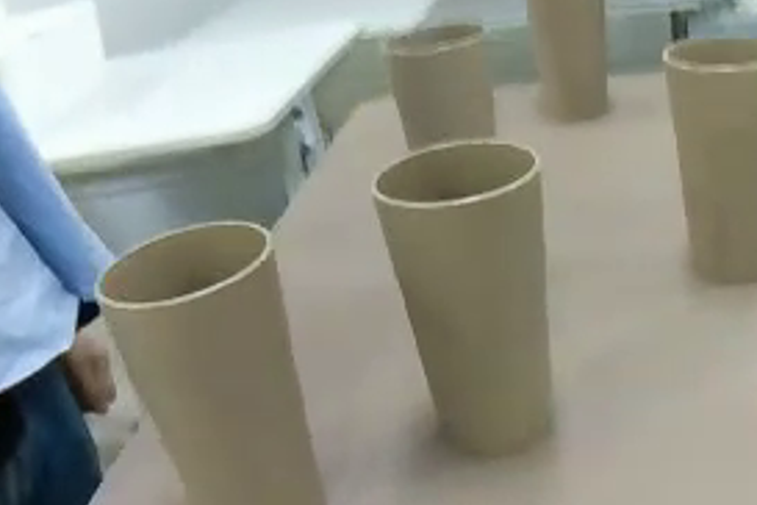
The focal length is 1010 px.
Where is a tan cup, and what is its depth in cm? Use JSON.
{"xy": [189, 303], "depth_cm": 42.2}
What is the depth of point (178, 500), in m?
0.566
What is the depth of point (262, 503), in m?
0.490
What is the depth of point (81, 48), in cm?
160.2
